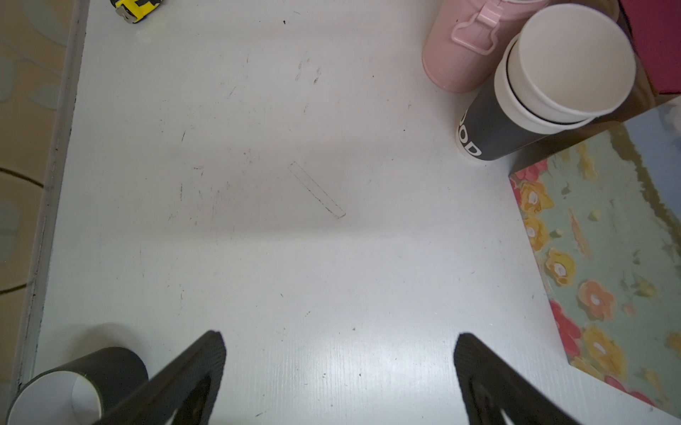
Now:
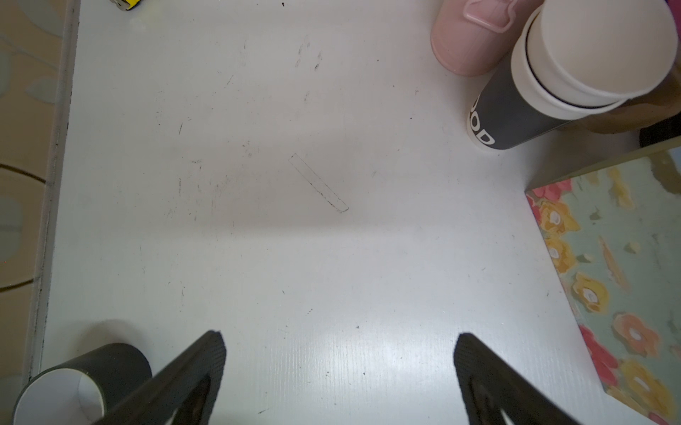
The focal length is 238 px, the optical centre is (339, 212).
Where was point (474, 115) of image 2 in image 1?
[462, 128]
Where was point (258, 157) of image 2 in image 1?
[259, 164]
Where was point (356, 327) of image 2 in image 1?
[353, 329]
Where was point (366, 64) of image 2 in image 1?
[362, 79]
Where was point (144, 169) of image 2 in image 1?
[146, 174]
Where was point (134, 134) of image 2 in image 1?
[137, 140]
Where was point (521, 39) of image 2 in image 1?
[503, 62]
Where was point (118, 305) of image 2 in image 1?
[115, 309]
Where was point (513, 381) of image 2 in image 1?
on the gripper
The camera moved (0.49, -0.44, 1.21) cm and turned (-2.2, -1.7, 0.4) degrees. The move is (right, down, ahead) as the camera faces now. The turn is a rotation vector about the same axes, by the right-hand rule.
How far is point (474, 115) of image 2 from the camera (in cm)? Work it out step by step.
Same point in image 1: (462, 128)
Lens distortion: small
Without the rotation = (462, 128) rotated by (2.2, 1.7, -0.4) degrees = (472, 115)
Disparity in x = 472 − 474 = -2 px, too small to triangulate
Depth by eye ≈ 26.1 cm
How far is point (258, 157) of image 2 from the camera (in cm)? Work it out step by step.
Same point in image 1: (259, 164)
Lens distortion: small
Without the rotation = (259, 164) rotated by (2.2, 1.7, -0.4) degrees = (266, 155)
Disparity in x = 266 − 258 = 8 px, too small to triangulate
Depth by eye ≈ 28.5 cm
